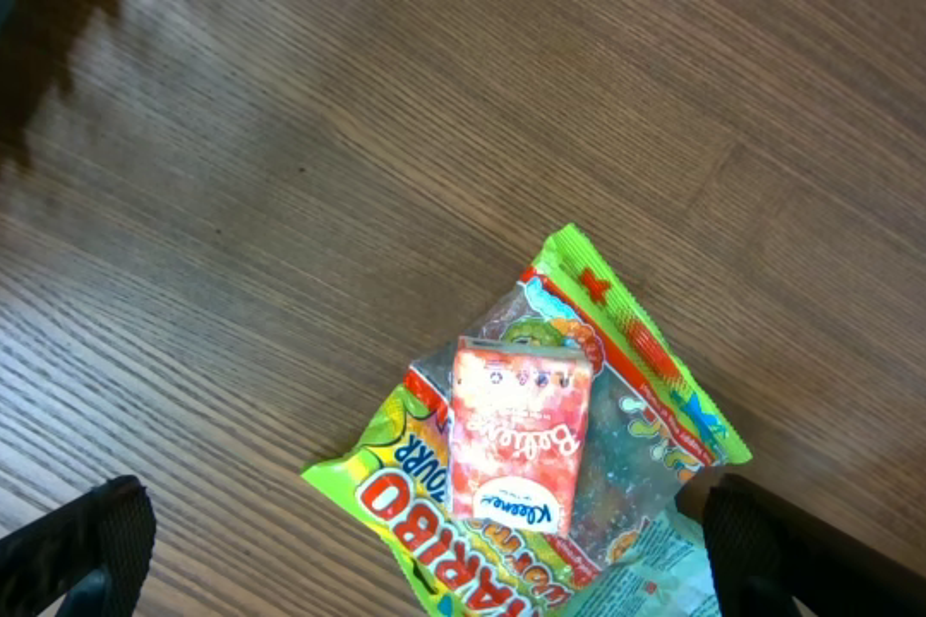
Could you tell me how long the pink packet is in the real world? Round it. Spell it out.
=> three inches
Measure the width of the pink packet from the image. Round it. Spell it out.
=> two inches
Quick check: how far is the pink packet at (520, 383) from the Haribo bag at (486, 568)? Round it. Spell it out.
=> four inches
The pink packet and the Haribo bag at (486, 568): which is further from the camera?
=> the Haribo bag
